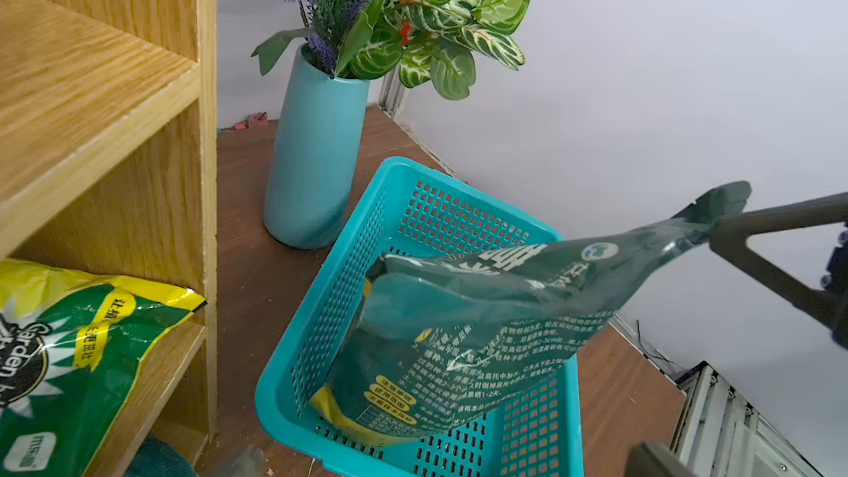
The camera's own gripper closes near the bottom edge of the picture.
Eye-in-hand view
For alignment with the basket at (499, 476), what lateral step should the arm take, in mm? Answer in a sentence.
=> That's 61 mm to the right.
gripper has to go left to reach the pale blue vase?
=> yes
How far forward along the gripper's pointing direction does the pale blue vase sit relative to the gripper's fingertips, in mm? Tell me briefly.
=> Approx. 346 mm.
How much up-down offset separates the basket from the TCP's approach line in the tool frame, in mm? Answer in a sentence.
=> That's 288 mm down, gripper frame.
